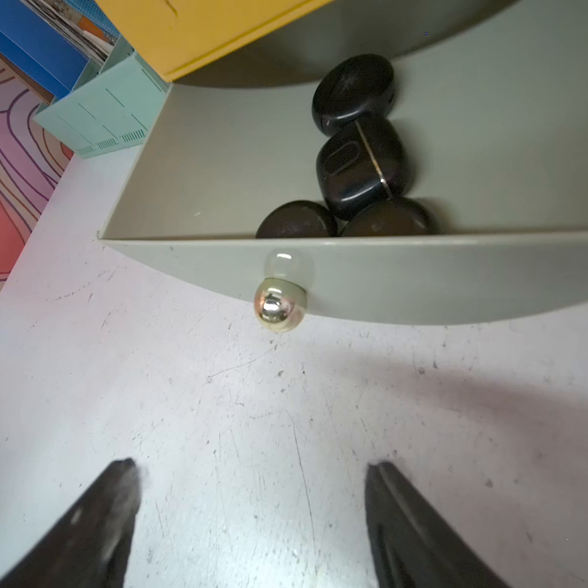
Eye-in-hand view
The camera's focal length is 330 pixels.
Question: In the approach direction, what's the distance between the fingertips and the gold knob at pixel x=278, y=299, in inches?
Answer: The gold knob at pixel x=278, y=299: 2.3 inches.

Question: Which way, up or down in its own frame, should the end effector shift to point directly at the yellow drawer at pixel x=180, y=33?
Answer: It's up in the gripper's frame.

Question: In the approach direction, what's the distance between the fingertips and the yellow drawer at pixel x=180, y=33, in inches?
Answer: The yellow drawer at pixel x=180, y=33: 5.9 inches.

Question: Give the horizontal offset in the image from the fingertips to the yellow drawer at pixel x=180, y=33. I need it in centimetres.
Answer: 4.2 centimetres to the left, approximately.

